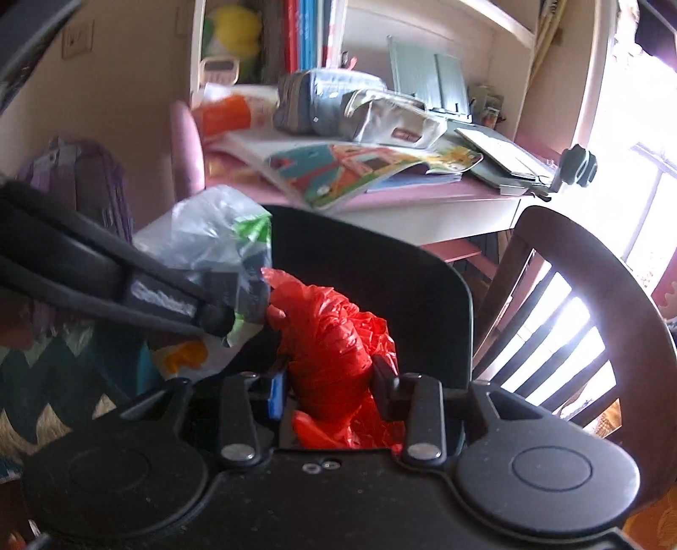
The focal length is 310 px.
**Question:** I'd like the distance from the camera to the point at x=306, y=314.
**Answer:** 5.2in.

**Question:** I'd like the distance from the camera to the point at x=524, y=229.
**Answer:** 16.4in.

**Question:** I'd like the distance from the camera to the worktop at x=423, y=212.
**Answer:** 16.4in.

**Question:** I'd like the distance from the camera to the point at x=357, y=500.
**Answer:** 1.8in.

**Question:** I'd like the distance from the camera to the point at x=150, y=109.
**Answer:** 22.8in.

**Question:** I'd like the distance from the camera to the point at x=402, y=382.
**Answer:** 4.0in.

